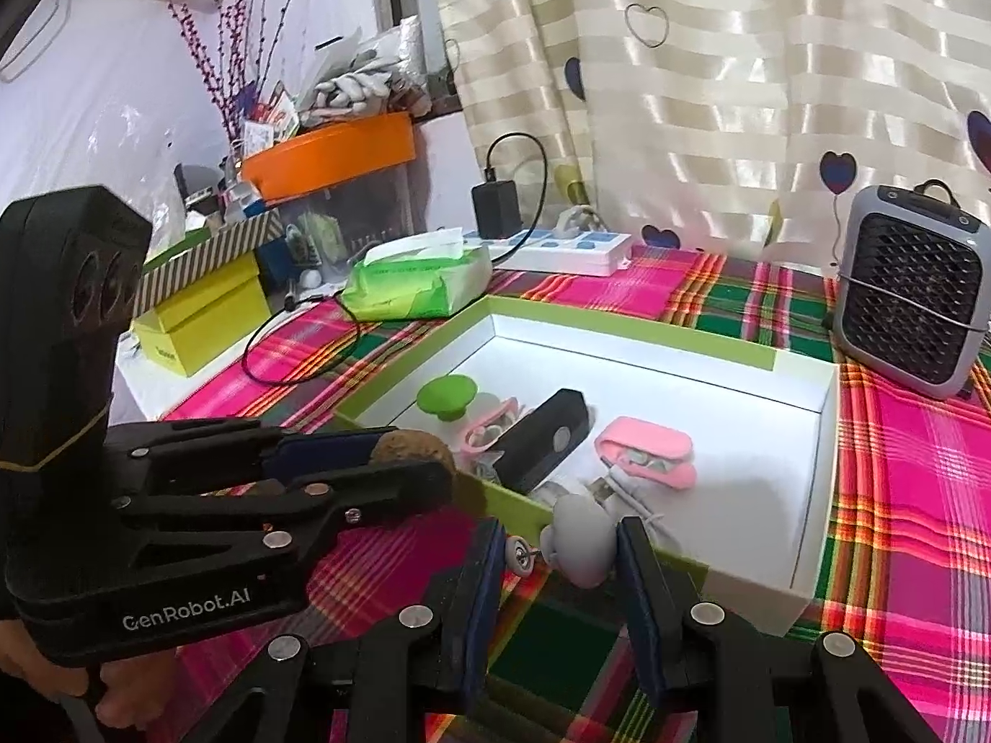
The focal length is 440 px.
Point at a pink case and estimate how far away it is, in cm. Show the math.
Location: (628, 434)
Opposite edges: (640, 477), (656, 425)
Size in the image = √((656 − 640)² + (477 − 425)²) = 54 px
Actual size ≈ 2.6 cm
Distance from the camera = focal length × actual size ÷ size in the image = 440 × 2.6 ÷ 54 = 21.2 cm
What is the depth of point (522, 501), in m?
0.165
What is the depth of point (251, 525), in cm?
9.1
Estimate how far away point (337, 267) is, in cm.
53.8
